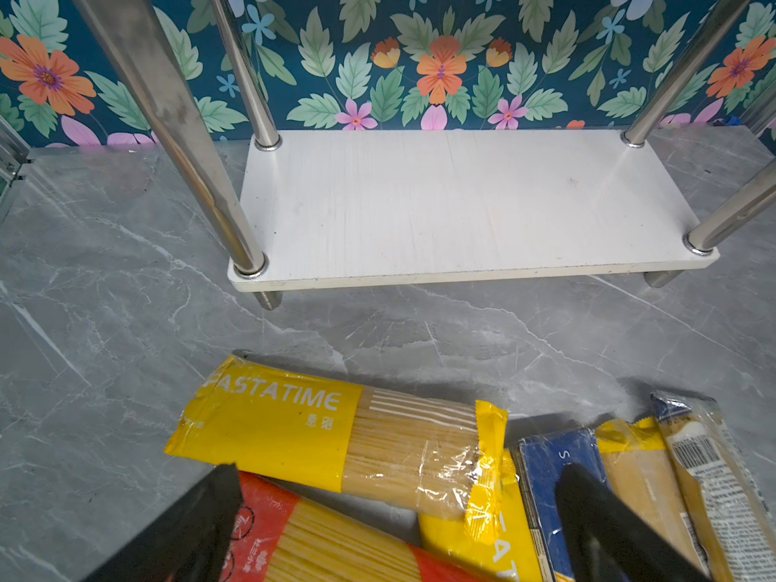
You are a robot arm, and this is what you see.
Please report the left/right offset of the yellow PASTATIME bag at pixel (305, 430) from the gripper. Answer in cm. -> 7 cm to the left
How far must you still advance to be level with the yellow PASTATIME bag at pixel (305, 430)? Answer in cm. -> approximately 13 cm
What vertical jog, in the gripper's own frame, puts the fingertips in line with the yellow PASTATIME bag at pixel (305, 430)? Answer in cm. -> 12 cm down
